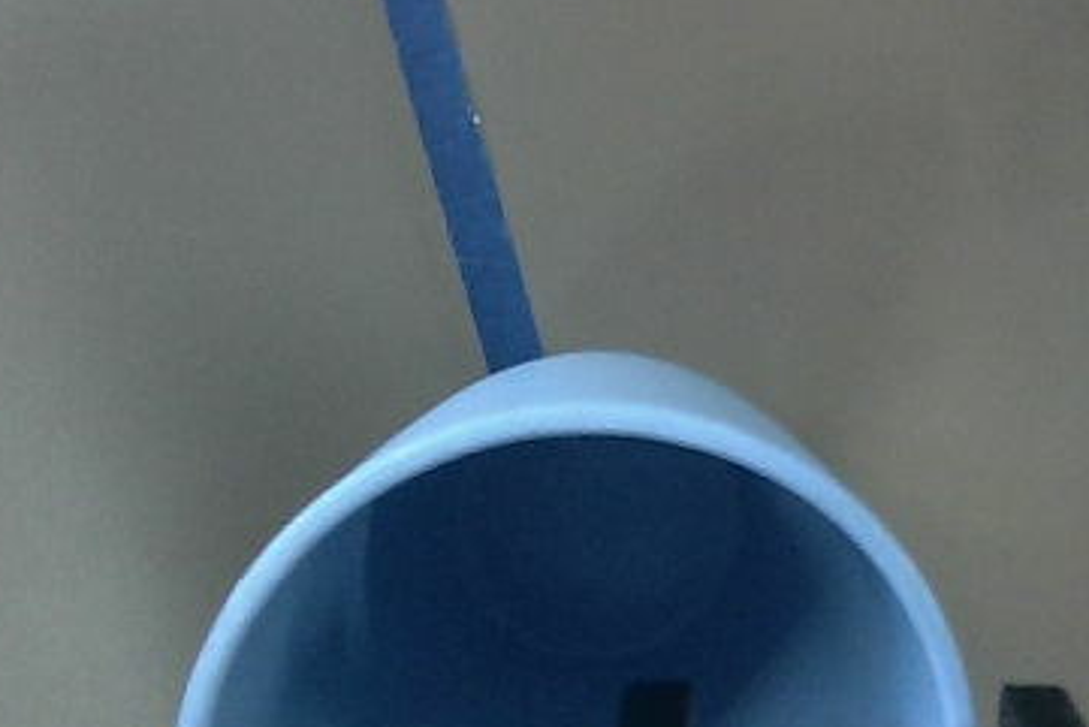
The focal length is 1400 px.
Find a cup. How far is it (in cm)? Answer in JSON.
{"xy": [553, 701], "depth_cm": 22.5}
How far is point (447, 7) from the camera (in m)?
0.23
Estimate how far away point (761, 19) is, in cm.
23.9
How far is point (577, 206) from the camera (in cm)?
23.9
